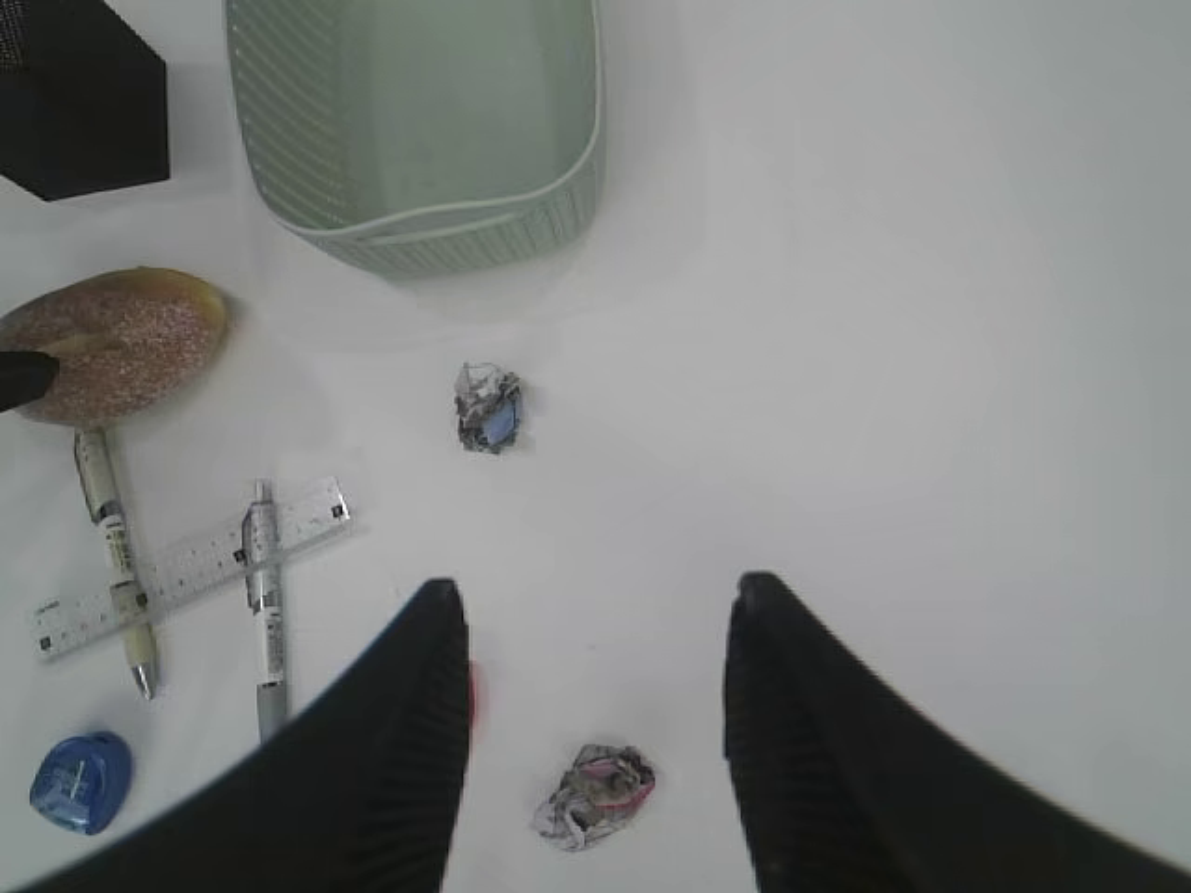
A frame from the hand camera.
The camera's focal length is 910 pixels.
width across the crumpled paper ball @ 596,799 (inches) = 1.3
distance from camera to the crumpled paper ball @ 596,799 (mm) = 376
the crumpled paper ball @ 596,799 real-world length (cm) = 5.1
